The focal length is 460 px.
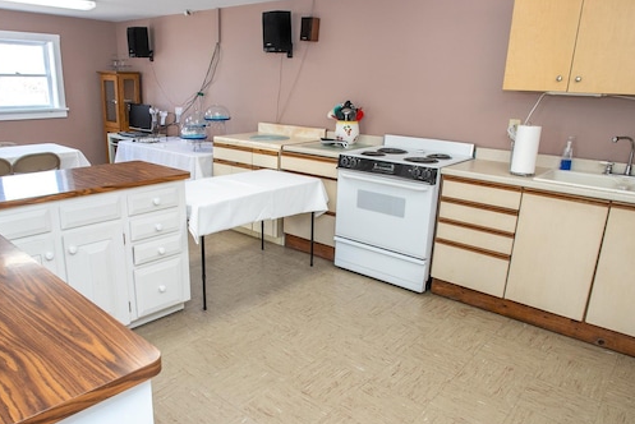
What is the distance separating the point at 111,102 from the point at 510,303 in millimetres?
5743

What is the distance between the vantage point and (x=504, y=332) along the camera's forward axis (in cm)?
292

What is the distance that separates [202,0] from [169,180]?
287 cm

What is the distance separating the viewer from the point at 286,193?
3.39 metres

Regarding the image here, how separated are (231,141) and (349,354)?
2.52 metres

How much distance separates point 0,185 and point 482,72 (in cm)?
323

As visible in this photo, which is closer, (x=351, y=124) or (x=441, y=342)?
(x=441, y=342)

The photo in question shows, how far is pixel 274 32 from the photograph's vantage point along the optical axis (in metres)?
4.34

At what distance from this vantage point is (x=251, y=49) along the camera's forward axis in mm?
4901

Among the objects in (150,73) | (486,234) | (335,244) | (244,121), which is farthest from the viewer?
(150,73)

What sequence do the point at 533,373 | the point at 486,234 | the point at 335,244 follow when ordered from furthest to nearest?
the point at 335,244, the point at 486,234, the point at 533,373

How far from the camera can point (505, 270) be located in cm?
304

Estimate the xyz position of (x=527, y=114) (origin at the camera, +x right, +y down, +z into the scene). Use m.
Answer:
(1.48, -0.69, 3.35)

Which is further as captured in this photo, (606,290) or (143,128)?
(143,128)

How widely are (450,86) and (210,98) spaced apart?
9.79ft

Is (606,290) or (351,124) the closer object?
(606,290)

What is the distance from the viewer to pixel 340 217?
12.2 ft

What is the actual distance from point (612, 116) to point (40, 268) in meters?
3.30

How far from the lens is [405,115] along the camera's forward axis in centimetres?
394

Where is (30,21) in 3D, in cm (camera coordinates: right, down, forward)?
(-360, -239, 556)

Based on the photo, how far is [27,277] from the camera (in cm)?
118

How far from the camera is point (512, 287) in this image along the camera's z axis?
302cm

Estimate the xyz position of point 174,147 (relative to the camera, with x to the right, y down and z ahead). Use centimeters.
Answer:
(-160, -72, 503)
